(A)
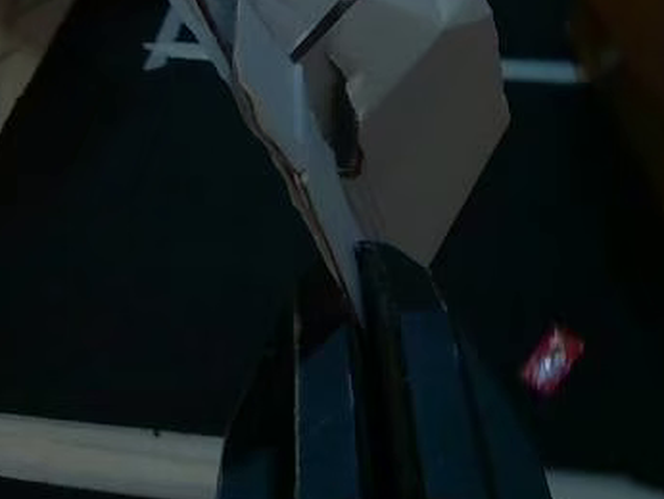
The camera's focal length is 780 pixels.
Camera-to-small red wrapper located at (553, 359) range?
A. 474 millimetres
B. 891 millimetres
B
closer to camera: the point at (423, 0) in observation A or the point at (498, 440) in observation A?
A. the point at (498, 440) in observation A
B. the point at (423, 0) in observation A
A
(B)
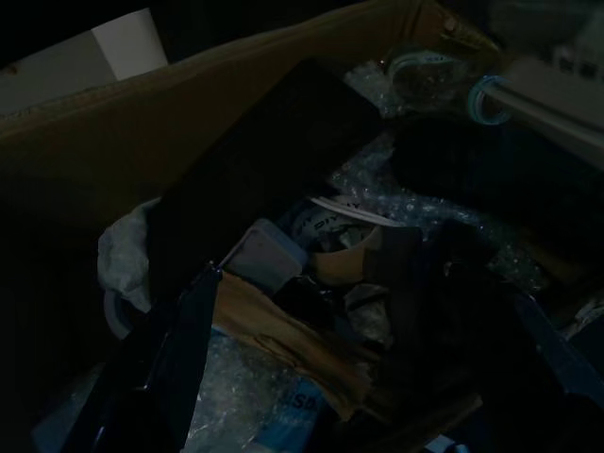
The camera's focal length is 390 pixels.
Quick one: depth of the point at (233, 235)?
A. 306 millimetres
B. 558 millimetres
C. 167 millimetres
A
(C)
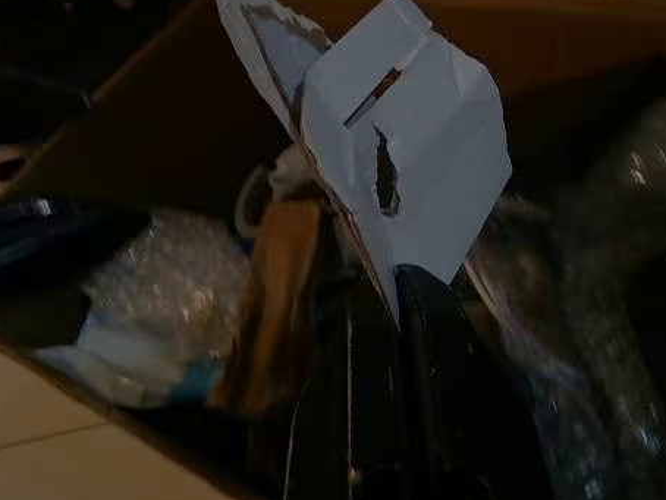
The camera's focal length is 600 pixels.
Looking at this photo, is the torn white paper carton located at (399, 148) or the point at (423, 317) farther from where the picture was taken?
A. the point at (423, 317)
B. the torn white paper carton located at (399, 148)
B
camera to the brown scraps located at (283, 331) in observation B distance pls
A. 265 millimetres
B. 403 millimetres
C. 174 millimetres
A
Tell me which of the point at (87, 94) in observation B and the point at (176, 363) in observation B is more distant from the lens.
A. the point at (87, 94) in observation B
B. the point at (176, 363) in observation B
A
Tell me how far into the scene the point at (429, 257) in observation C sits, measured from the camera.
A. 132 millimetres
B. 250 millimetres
A
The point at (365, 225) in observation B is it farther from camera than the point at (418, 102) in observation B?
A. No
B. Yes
A
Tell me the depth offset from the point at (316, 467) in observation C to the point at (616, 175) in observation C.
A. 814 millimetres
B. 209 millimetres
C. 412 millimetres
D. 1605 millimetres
B
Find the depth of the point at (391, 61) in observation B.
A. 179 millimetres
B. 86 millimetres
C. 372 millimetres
C
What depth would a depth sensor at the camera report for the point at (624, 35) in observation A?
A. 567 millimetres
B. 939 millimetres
B
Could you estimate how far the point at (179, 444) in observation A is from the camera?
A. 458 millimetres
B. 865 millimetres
B
